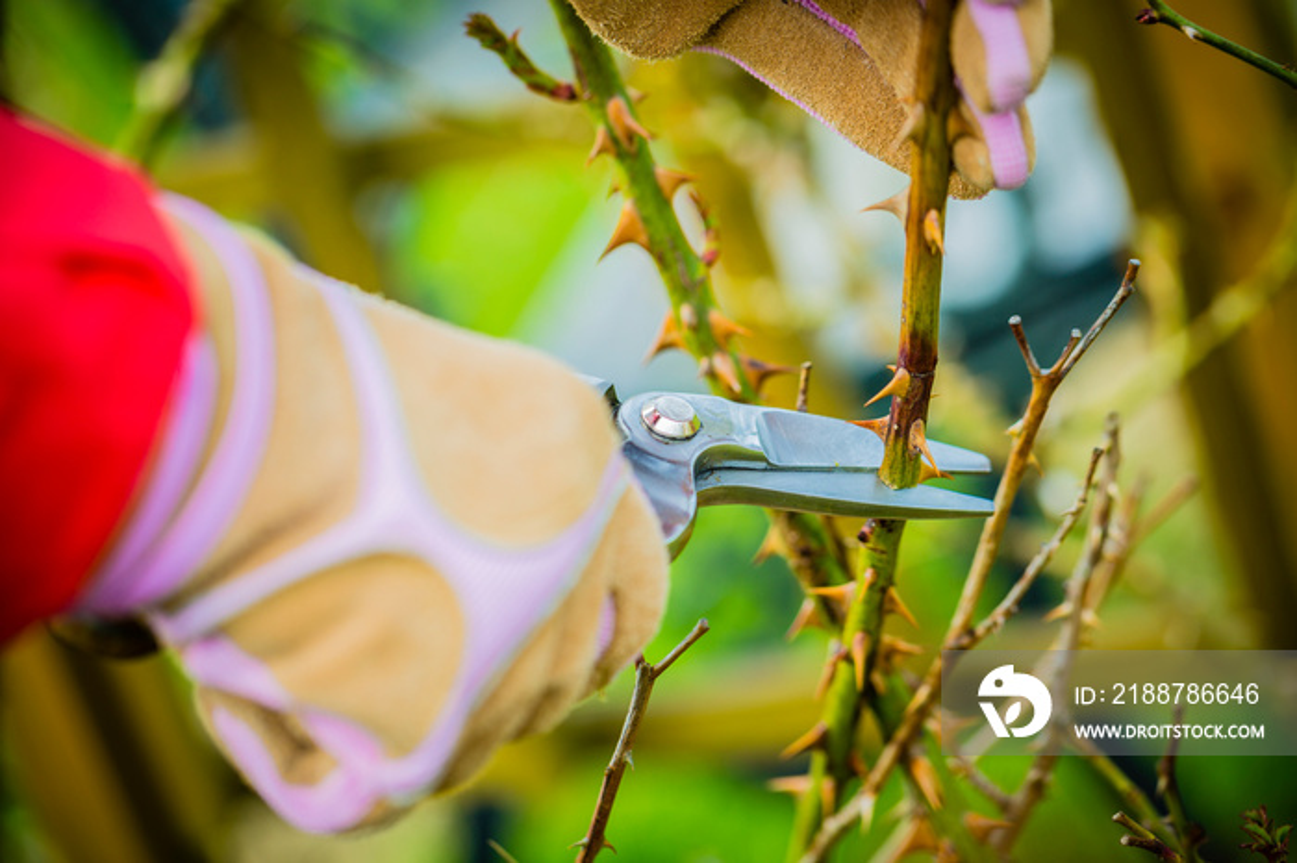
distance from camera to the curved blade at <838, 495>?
26.2 cm
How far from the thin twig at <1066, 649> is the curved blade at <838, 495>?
9.2 cm
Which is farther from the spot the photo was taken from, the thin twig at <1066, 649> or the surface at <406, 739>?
the thin twig at <1066, 649>
